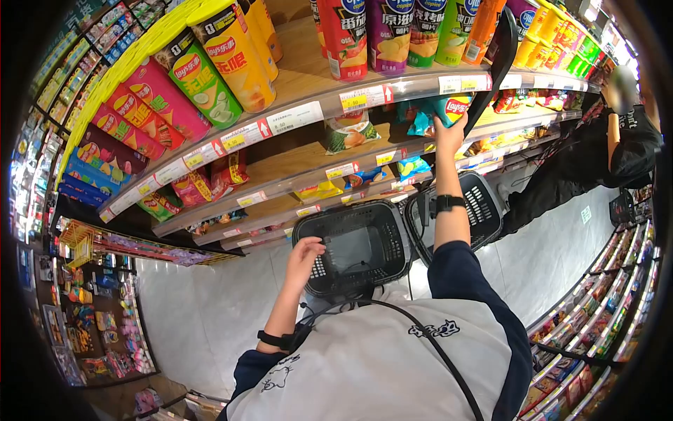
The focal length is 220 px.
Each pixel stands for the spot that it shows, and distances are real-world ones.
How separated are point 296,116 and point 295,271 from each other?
28.2 cm

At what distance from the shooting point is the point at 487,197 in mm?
970

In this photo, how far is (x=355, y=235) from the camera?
131.2 centimetres

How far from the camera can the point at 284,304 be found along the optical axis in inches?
14.22

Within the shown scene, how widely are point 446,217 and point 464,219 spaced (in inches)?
1.44

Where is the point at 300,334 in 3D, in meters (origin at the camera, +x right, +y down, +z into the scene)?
(-0.064, 0.219, 0.299)

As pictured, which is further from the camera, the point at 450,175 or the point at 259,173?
the point at 259,173

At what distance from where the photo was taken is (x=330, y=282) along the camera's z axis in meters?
1.177

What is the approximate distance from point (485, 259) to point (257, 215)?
143.8 centimetres

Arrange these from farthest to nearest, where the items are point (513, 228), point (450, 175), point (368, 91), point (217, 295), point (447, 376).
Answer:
point (217, 295), point (513, 228), point (450, 175), point (368, 91), point (447, 376)

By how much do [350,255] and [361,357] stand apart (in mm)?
1113

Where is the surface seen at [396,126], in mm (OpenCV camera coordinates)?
(167, -215, 596)

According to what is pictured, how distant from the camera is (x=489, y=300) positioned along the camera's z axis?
0.602 ft

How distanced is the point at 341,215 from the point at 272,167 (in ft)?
1.843

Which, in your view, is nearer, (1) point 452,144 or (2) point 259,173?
(1) point 452,144

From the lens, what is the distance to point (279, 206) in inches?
33.63

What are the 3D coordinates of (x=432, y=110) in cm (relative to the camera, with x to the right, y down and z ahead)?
(22.6, -21.9, 46.2)

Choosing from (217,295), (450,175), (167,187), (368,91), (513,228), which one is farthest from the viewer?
(217,295)

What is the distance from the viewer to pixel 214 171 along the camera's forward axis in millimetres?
532

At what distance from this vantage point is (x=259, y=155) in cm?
71.6

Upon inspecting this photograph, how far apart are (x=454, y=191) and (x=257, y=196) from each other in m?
0.517

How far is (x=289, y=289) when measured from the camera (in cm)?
37.4
